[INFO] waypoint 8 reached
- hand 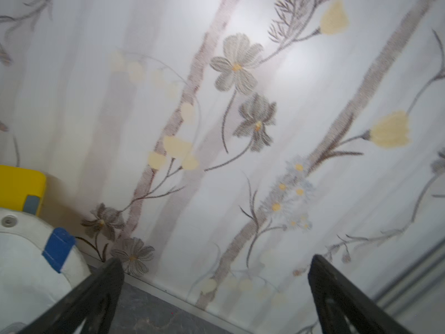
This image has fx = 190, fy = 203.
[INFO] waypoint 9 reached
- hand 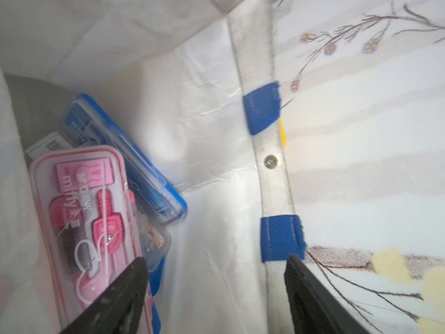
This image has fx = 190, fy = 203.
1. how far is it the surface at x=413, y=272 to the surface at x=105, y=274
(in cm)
32.8 cm
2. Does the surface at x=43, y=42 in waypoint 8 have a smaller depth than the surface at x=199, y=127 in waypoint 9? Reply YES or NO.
NO
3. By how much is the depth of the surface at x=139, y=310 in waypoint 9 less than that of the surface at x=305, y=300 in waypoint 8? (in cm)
38.6 cm
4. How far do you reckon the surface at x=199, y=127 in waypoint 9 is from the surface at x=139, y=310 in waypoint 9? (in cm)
12.9 cm
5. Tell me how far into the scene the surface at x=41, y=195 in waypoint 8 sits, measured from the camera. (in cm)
32.8 cm
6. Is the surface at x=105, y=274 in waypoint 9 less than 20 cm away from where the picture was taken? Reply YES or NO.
YES
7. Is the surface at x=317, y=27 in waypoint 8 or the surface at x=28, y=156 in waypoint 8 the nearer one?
the surface at x=317, y=27 in waypoint 8
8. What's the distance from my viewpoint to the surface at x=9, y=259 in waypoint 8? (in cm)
21.7 cm
